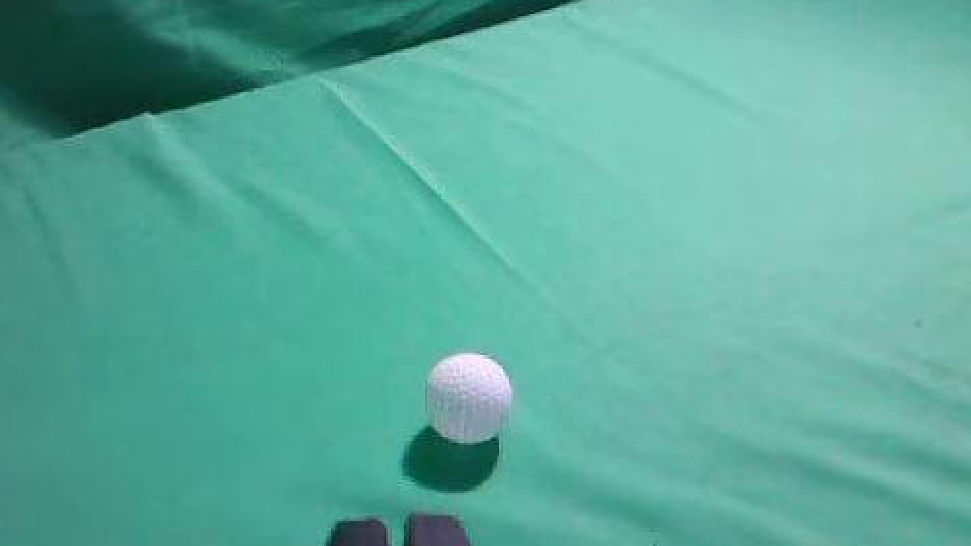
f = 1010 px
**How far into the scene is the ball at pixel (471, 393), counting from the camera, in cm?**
40.8 centimeters.

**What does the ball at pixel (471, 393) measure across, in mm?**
35 millimeters.

